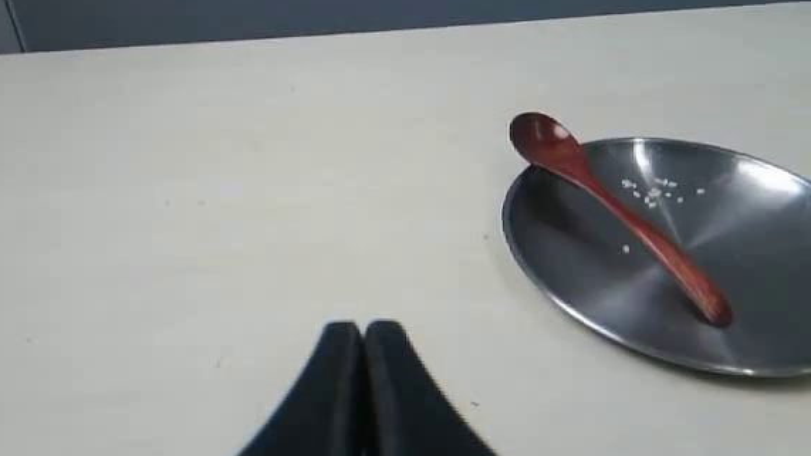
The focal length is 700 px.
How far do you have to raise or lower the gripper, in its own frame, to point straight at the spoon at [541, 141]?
Move the gripper 5.6 cm down.
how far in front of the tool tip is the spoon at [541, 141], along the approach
Approx. 32.7 cm.
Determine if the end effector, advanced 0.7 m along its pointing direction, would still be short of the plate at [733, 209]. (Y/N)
N
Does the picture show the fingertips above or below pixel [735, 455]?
In the picture, the fingertips are above pixel [735, 455].
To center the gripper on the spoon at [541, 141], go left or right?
The spoon at [541, 141]? right.
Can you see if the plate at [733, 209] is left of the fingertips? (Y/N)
N
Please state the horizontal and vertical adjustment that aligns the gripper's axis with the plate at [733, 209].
Shift 22.4 cm right and 8.7 cm down.
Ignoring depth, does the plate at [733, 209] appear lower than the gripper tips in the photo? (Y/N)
N.
